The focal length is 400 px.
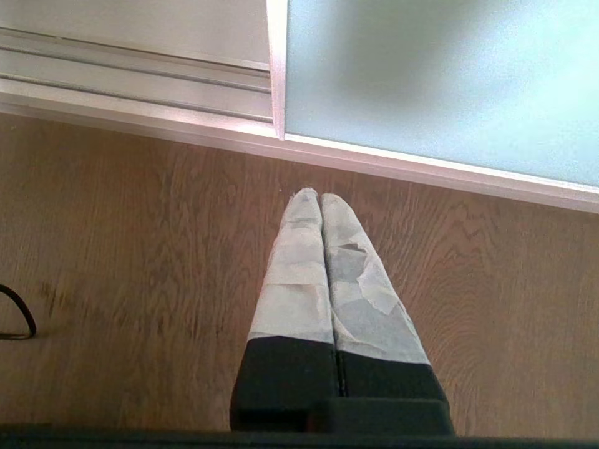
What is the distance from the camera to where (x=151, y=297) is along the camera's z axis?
56.7 centimetres

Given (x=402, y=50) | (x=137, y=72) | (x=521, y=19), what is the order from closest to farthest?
(x=521, y=19), (x=402, y=50), (x=137, y=72)

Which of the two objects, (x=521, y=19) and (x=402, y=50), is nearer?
(x=521, y=19)

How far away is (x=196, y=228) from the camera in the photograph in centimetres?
58.0

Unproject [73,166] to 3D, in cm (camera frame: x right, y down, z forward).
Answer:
(-33.6, -8.7, 58.0)

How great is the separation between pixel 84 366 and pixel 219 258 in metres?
0.25

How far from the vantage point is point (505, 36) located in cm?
30.2

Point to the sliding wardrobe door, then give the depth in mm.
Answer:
[472, 81], 366 mm

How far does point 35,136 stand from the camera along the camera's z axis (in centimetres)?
58.2

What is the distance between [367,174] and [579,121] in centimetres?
26.2

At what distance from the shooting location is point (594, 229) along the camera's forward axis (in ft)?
2.00

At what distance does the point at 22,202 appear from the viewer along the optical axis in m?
0.57

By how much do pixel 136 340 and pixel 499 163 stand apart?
1.806 ft

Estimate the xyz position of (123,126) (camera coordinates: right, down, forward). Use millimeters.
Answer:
(-258, -143, 576)

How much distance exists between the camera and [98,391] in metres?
0.55

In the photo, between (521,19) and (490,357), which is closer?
(521,19)

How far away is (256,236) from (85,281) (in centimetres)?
25.7

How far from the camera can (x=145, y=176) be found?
58.4 centimetres
